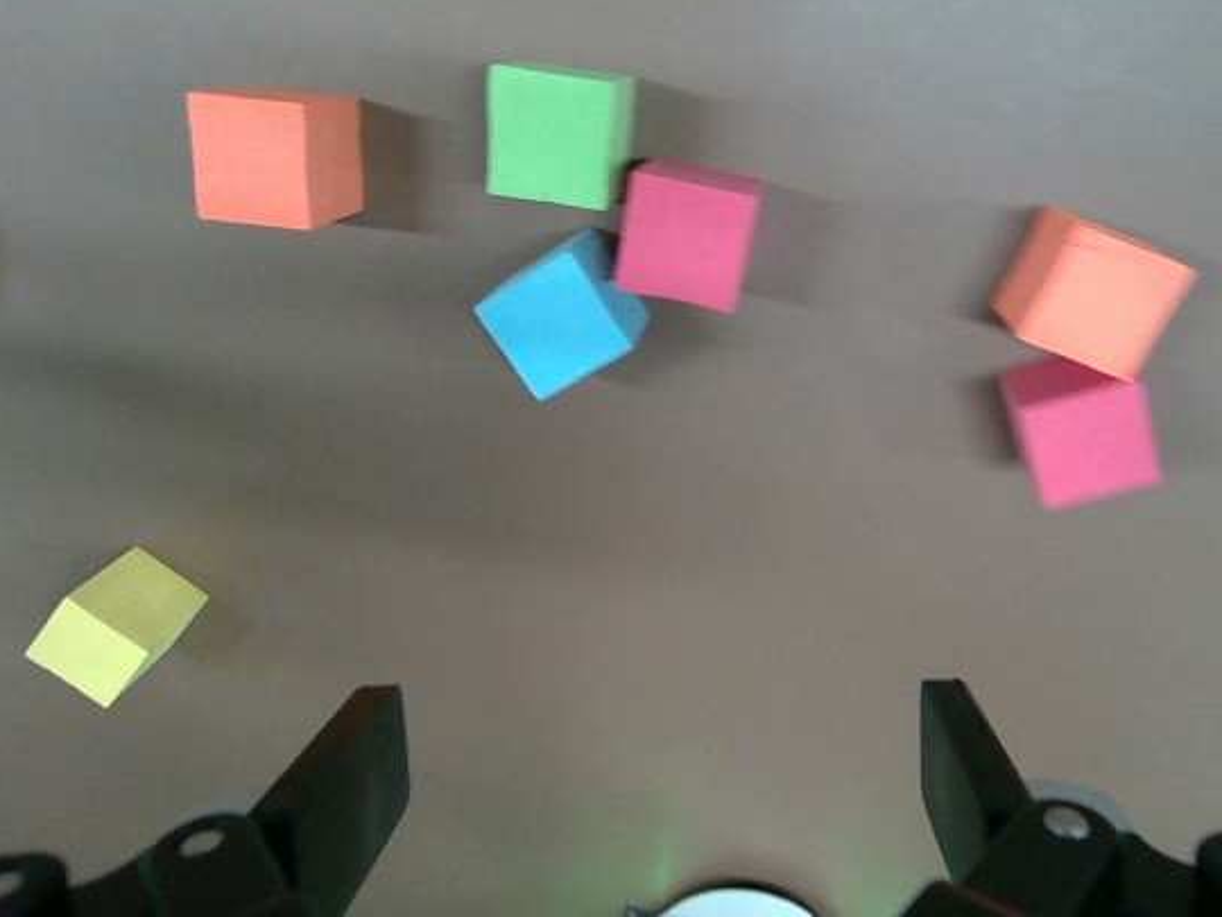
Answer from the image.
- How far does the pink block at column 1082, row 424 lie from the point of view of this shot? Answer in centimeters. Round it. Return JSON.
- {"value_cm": 44}
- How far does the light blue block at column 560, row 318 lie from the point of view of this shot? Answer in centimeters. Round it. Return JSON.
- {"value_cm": 45}
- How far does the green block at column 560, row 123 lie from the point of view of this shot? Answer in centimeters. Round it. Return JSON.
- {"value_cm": 41}
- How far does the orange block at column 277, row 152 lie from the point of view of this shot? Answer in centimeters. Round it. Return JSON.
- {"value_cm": 42}
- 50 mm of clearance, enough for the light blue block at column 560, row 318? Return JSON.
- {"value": false}
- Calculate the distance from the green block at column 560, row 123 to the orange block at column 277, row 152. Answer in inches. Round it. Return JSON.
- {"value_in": 6}
